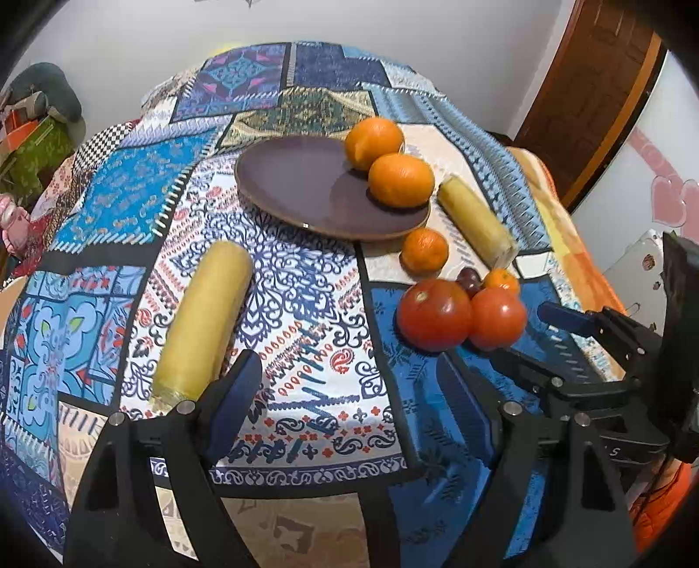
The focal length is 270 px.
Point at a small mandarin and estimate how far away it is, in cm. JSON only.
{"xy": [425, 251], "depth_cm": 19.5}
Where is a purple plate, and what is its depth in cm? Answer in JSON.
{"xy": [297, 184], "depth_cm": 24.7}
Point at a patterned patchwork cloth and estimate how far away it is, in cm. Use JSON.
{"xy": [306, 306], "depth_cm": 17.3}
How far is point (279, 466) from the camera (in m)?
0.106
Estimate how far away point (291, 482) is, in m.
0.101
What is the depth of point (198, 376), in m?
0.113
